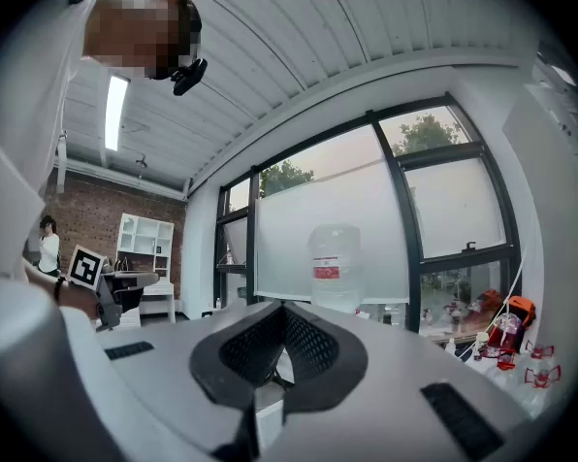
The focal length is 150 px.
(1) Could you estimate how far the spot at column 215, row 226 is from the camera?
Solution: 2.431 m.
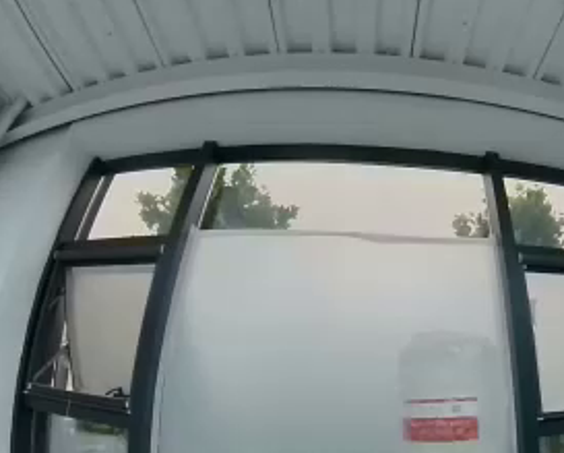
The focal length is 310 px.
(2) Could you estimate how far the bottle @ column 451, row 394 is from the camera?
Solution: 0.533 m.
